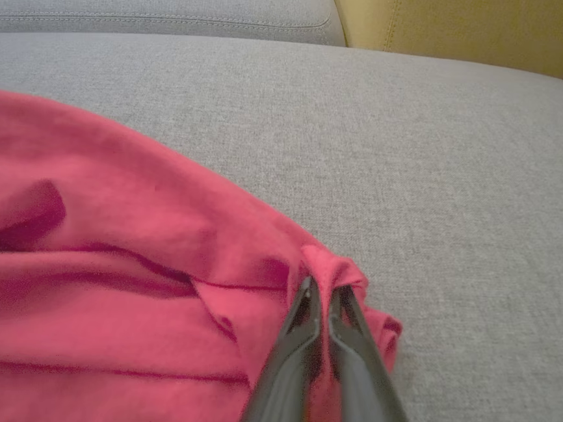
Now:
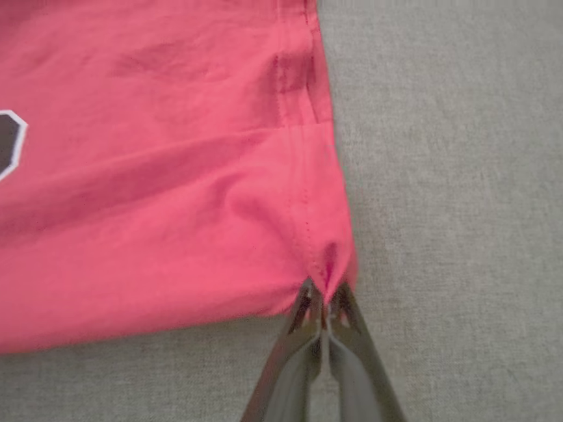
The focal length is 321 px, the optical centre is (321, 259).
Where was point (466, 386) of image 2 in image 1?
out of view
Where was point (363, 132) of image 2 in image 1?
[452, 299]
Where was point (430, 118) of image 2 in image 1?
[525, 282]
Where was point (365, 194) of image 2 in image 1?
[468, 391]
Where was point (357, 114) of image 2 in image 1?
[441, 274]
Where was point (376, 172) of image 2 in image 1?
[476, 357]
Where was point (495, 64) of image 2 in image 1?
out of view
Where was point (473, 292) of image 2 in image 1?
out of view
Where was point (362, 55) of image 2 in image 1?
[435, 203]
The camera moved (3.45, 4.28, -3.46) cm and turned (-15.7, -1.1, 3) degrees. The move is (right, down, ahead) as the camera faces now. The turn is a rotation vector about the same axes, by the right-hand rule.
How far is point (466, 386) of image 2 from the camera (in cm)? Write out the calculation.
Match in image 1: out of view, so can't triangulate
Depth by eye ≈ 13.2 cm
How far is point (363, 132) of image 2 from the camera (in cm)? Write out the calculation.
Match in image 1: (452, 299)
Lens distortion: small
With the camera's turn undone = (452, 299) rotated by (15.7, 1.1, -3) degrees = (460, 203)
Disparity in x = 460 − 363 = 97 px
Pixels from centre = 460 − 321 = 139 px
Depth = (focal length × move right − pixels from centre × move ahead) / disparity = (321 × 3.45 − 139 × (-3.46)) / 97 = (1107.45 − (-480.94)) / 97 = 1588.39 / 97 = 16.4 cm
